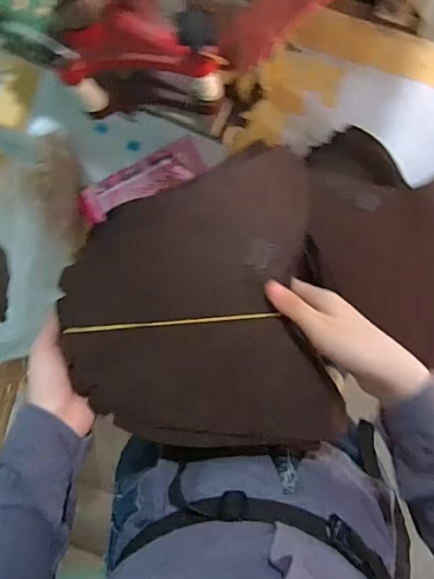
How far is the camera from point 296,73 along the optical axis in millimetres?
610

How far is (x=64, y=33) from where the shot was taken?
0.418m

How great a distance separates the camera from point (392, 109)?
605 mm

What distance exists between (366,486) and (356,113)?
432 millimetres

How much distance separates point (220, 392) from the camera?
1.394 ft

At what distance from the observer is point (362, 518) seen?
42.2 centimetres

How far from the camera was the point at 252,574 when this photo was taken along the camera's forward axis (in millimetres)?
290

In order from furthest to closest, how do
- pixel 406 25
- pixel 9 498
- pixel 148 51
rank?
1. pixel 406 25
2. pixel 148 51
3. pixel 9 498

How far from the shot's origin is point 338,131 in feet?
2.018

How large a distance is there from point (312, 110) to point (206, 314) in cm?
33.9

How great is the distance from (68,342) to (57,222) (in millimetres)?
240

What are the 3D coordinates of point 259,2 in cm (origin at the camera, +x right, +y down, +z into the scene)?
(4.3, -28.6, 47.8)

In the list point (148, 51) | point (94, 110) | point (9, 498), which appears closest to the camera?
point (9, 498)

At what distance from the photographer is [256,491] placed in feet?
1.344

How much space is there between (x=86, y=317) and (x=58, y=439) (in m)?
0.102

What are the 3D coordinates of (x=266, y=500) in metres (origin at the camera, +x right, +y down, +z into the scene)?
(0.040, 0.170, 0.403)

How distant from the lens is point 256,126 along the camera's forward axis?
613mm

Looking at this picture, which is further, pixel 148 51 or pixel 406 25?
pixel 406 25

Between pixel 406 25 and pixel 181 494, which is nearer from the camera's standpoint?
pixel 181 494

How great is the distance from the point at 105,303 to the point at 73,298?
0.028 meters

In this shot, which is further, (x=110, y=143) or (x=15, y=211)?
(x=110, y=143)

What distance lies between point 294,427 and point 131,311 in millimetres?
172

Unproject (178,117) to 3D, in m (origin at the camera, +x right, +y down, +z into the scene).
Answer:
(-0.044, -0.197, 0.551)
